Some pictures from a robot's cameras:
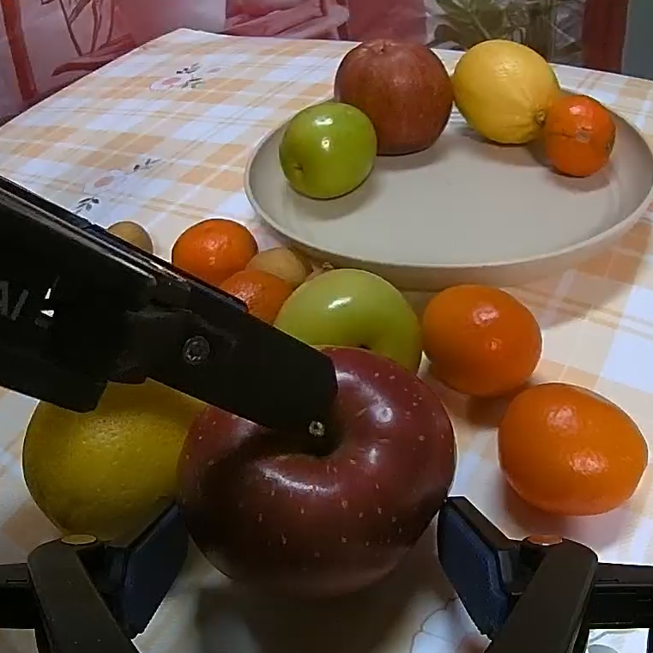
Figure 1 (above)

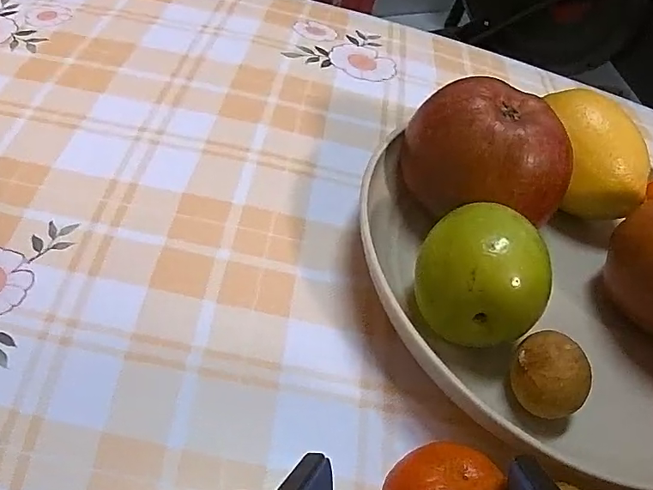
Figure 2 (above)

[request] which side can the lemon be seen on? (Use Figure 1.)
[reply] right
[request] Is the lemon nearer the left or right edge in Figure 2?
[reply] right
